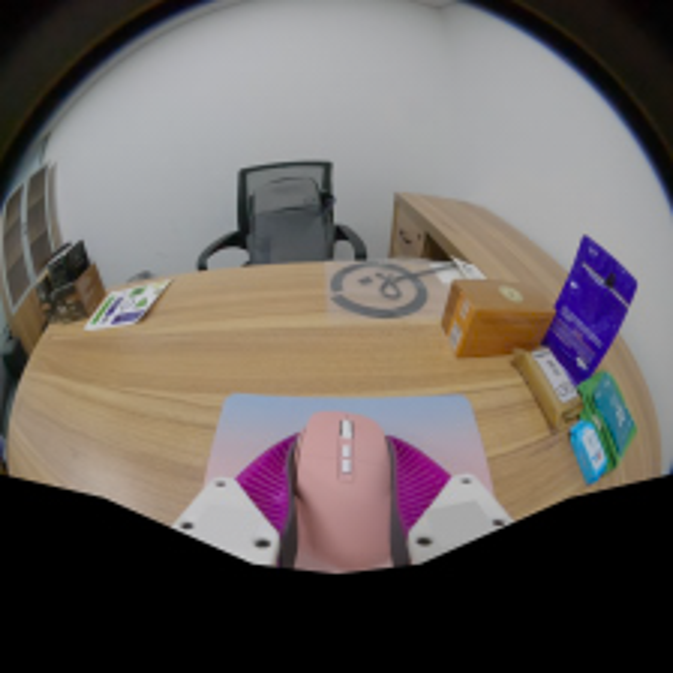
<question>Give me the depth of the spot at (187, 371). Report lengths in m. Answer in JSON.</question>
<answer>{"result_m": 0.286}</answer>
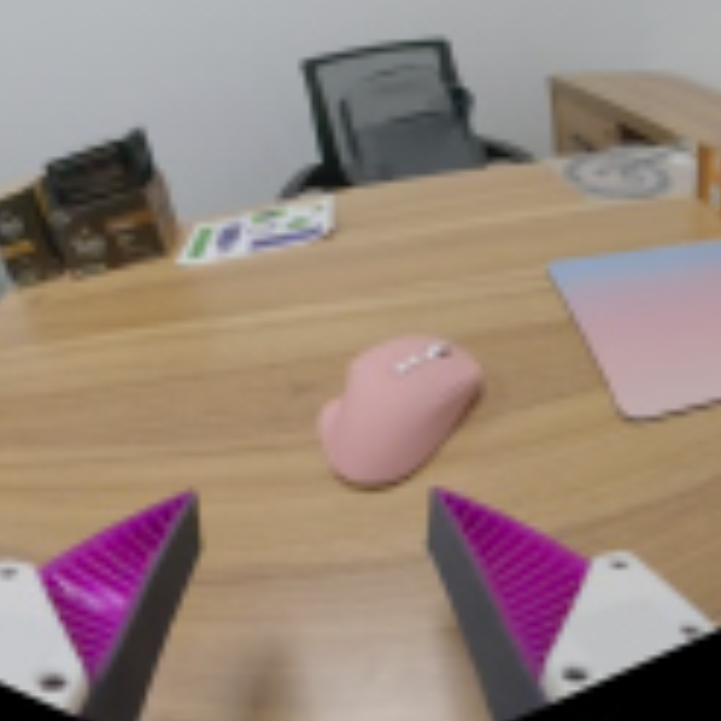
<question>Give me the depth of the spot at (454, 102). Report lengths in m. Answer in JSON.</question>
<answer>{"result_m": 1.174}</answer>
